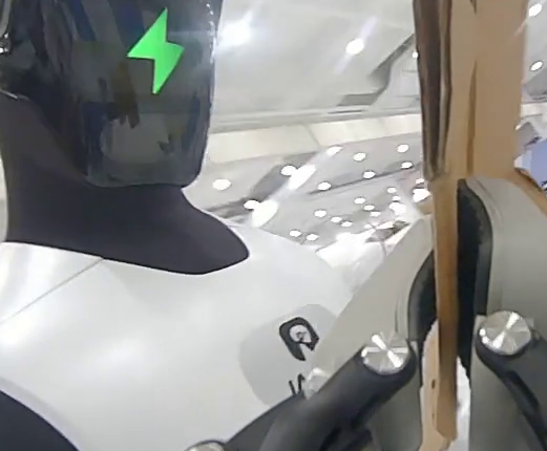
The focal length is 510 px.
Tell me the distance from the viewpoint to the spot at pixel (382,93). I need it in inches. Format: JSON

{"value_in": 275.0}

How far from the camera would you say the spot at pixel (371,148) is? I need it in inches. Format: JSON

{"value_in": 277.3}

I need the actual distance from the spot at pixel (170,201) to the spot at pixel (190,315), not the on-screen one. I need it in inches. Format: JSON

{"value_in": 4.2}

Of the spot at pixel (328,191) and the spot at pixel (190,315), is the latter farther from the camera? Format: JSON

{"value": false}

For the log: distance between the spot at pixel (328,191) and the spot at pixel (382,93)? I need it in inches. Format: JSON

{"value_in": 63.8}

